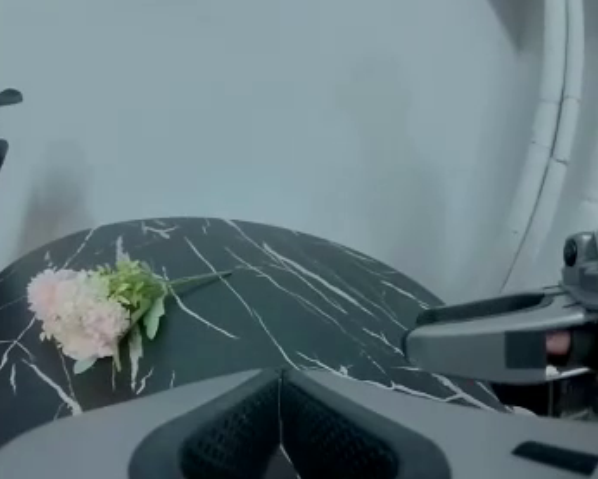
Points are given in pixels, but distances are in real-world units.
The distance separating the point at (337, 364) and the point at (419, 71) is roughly 88.0 cm.
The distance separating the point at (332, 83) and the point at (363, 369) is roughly 73.6 cm.
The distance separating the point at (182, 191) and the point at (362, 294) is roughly 58.6 cm.
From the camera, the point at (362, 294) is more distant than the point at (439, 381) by 18.6 cm.
